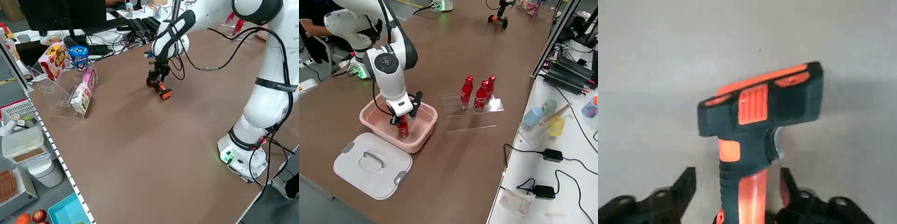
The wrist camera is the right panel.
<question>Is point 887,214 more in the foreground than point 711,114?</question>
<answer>nope</answer>
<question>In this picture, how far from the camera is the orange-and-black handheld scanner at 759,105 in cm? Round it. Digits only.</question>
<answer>13</answer>
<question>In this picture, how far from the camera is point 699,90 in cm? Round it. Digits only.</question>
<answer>20</answer>
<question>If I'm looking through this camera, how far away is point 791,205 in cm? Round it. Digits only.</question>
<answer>9</answer>
